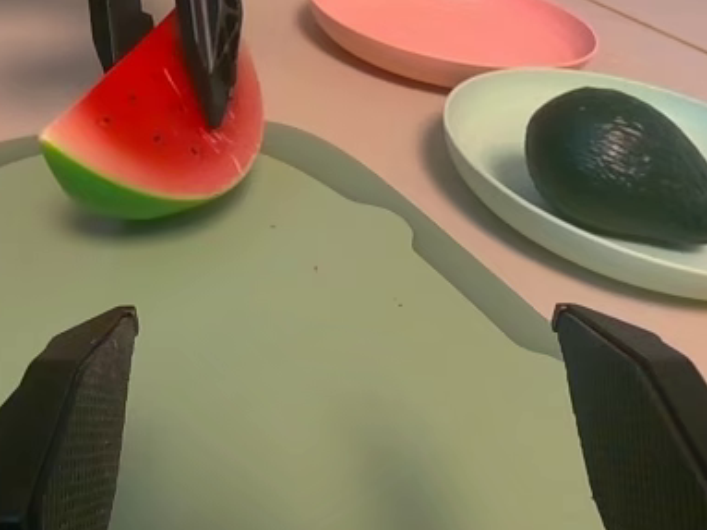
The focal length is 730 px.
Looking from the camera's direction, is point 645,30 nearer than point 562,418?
No

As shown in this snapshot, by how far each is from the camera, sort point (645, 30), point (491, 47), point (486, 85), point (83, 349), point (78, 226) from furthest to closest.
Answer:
point (645, 30) > point (491, 47) > point (486, 85) > point (78, 226) > point (83, 349)

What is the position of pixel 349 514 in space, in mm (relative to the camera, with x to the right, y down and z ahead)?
(-1, 68, 197)

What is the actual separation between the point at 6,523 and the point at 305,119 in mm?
328

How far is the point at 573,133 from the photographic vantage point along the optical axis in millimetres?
318

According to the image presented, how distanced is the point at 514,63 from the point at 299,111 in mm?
164

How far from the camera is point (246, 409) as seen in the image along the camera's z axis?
220mm

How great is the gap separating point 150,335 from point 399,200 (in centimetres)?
14.3

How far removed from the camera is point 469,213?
1.112ft

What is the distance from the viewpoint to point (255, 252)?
0.932 feet

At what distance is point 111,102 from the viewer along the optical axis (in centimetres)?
24.7

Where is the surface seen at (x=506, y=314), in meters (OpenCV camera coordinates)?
(0.058, 0.019, 0.284)

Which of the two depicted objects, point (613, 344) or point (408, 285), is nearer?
point (613, 344)

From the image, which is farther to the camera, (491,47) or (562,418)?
(491,47)

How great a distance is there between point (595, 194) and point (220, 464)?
0.646 ft

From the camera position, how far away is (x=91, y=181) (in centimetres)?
24.0

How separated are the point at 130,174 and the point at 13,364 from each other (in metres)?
0.08

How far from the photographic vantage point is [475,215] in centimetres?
33.8

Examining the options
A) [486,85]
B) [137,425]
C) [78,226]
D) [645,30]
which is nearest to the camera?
[137,425]

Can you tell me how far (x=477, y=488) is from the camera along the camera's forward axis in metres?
0.21

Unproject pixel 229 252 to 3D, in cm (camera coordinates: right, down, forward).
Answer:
(-4.8, -0.5, 28.1)

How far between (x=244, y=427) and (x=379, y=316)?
2.91 inches

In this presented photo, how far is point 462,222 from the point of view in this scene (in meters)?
0.33
